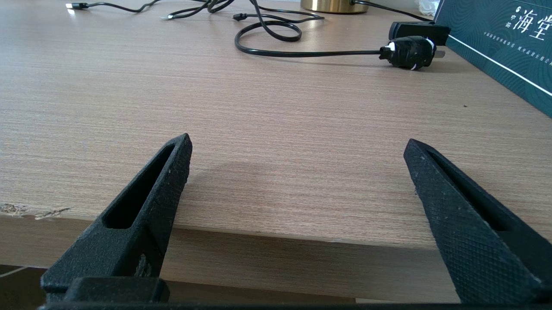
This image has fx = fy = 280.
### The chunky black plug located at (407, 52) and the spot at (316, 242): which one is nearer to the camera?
The spot at (316, 242) sits closer.

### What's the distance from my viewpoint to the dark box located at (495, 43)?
Around 23.1 centimeters.

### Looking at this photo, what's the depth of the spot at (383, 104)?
Maybe 18.4 centimeters.

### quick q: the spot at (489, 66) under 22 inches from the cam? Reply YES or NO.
YES

